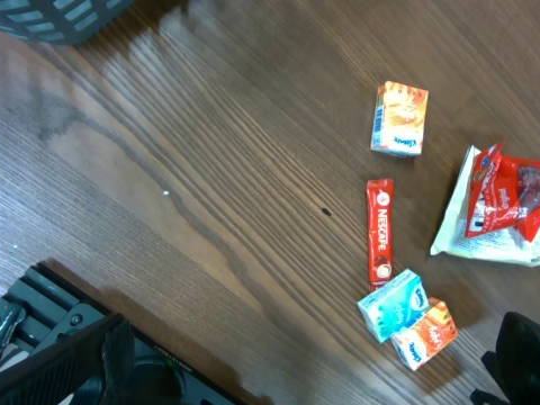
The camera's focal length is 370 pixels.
Question: To centre the grey plastic basket near x=59, y=21 in the photo, should the camera be panned right or left?
Answer: Left.

Question: Which way should the wrist camera pan, left or right, to push the packet near x=394, y=307 out of the image soonest?
Answer: Left.

